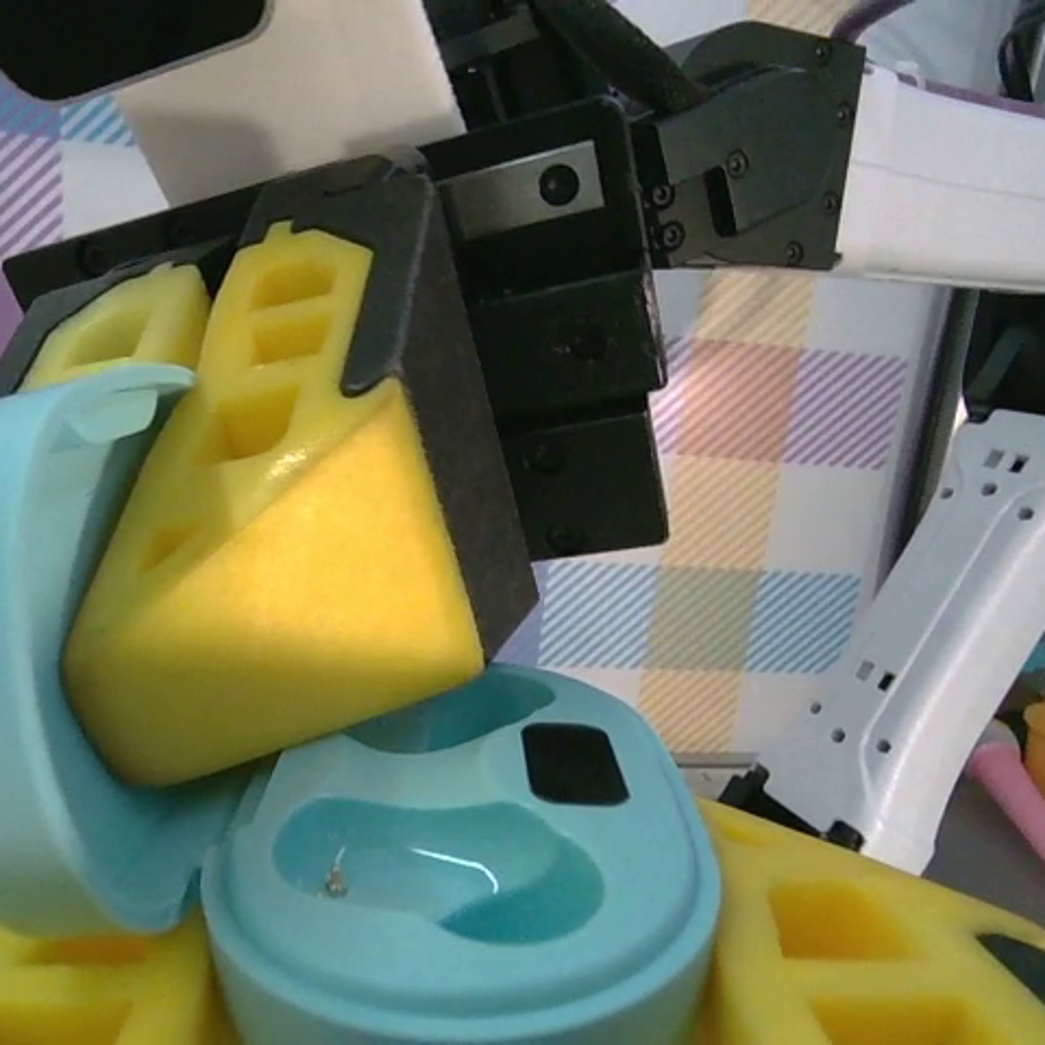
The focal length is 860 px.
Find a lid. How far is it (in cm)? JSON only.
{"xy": [64, 850], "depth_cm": 5.2}
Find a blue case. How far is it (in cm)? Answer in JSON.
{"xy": [480, 865], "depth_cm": 7.0}
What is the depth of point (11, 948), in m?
0.063
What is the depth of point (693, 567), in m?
0.678
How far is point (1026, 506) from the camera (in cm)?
34.0
